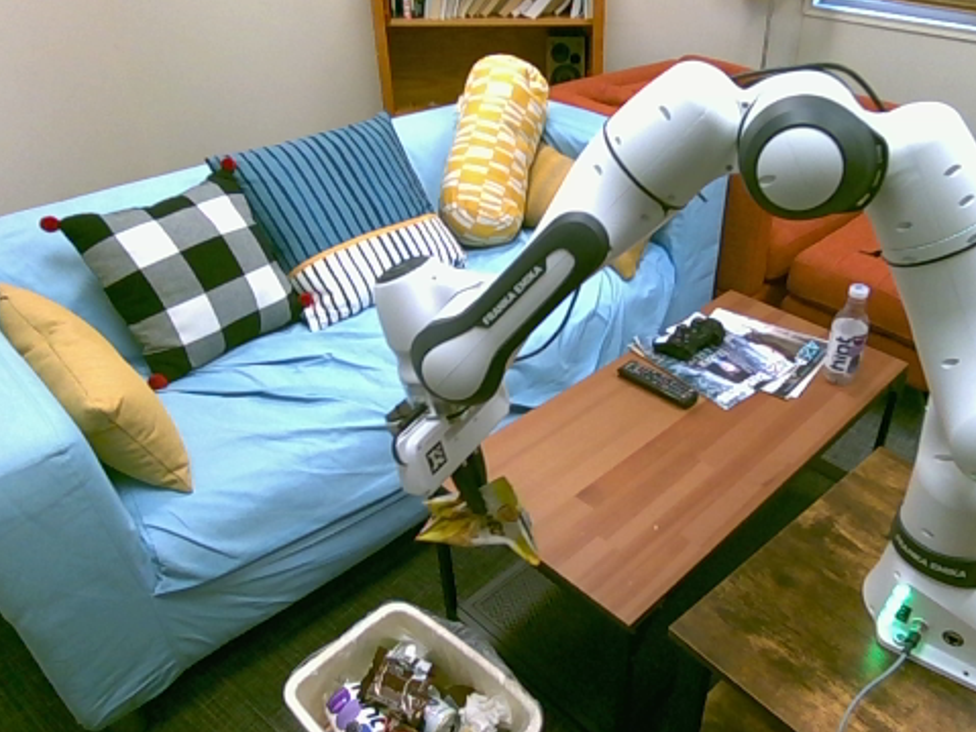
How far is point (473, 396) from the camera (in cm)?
84.4
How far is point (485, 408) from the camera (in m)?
1.054
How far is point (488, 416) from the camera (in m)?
1.058
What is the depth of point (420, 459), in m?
0.946
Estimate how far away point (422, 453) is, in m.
0.948
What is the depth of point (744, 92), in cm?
73.8
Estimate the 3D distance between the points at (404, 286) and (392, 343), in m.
0.076
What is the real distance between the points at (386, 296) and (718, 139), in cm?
40.4
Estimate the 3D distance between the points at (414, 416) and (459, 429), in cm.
7.3
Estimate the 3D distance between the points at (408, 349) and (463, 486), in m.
0.218
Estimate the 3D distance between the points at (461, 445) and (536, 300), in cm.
28.9
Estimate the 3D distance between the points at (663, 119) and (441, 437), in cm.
46.2
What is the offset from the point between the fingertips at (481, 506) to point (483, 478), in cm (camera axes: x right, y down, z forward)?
0.5, -4.0, -1.7
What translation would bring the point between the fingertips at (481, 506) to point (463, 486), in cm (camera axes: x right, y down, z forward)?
-2.0, -3.1, -3.2
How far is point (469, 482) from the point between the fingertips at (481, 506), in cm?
5.9
